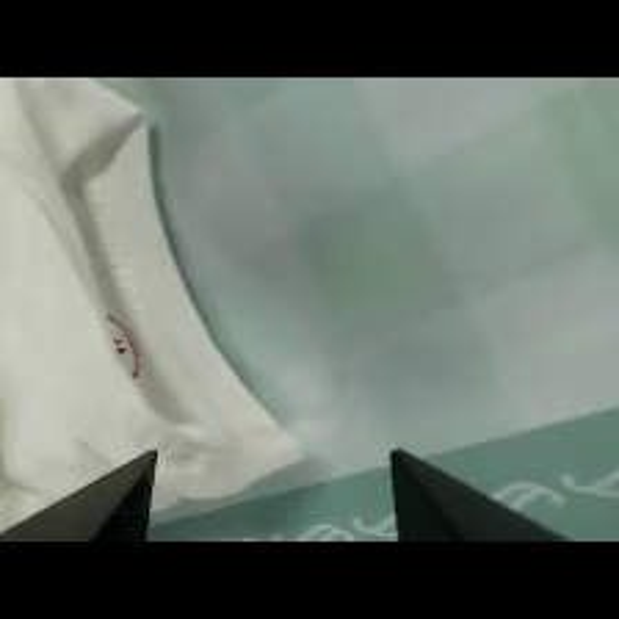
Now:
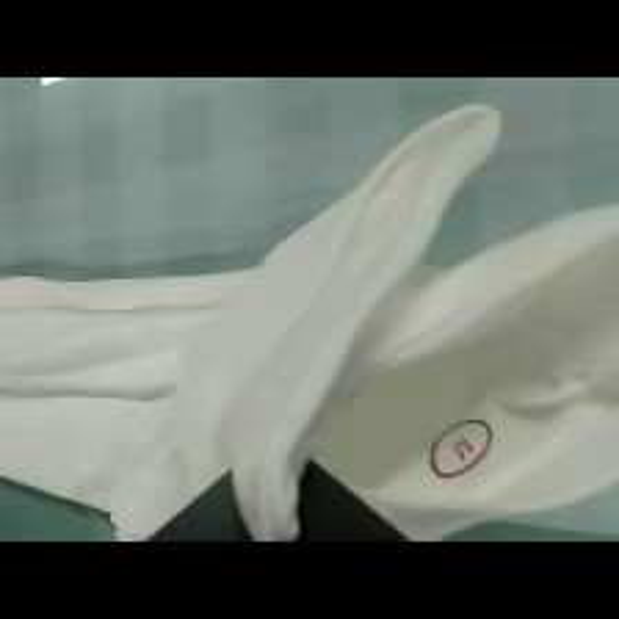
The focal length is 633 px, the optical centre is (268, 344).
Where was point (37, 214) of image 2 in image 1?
out of view
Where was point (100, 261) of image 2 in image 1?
out of view
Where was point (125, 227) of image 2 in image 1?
out of view
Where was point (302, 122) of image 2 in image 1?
out of view
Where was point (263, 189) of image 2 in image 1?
out of view
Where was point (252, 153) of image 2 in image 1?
out of view
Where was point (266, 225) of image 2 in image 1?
out of view
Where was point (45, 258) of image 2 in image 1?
out of view
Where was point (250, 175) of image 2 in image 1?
out of view
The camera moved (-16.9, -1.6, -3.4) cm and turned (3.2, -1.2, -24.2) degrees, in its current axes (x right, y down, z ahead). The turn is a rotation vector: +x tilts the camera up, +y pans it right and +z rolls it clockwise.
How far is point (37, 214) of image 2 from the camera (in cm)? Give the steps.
Match in image 1: out of view, so can't triangulate
Depth by eye: about 47.0 cm
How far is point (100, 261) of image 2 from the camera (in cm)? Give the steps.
Match in image 1: out of view, so can't triangulate
Depth by eye: about 43.2 cm
